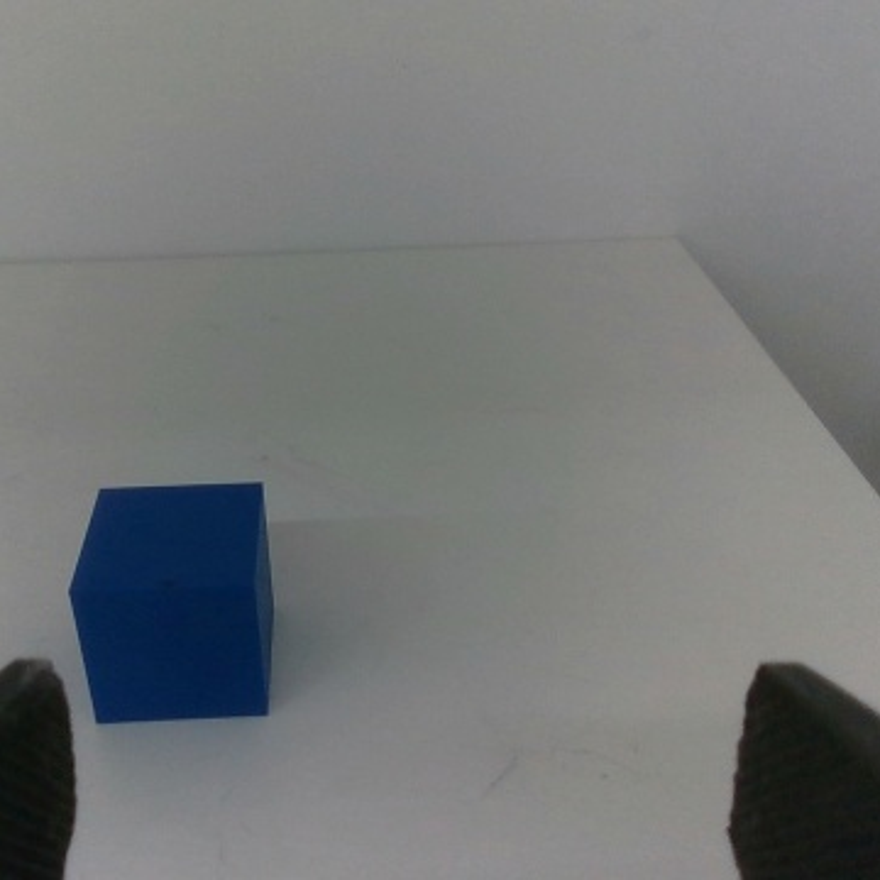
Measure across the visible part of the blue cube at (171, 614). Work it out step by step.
Real size ≈ 6.8 cm
Edge pixels: (165, 488), (177, 720)
Size in pixels = √((177 − 165)² + (720 − 488)²) = 232 px
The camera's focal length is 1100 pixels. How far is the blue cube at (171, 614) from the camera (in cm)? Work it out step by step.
Distance from the camera = focal length × real size / size in pixels = 1100 × 6.8 / 232 = 32.2 cm
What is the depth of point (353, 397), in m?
0.487
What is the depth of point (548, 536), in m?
0.395
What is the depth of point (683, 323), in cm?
53.9
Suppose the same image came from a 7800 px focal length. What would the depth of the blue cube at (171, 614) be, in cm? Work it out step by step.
Distance from the camera = focal length × real size / size in pixels = 7800 × 6.8 / 232 = 228.6 cm
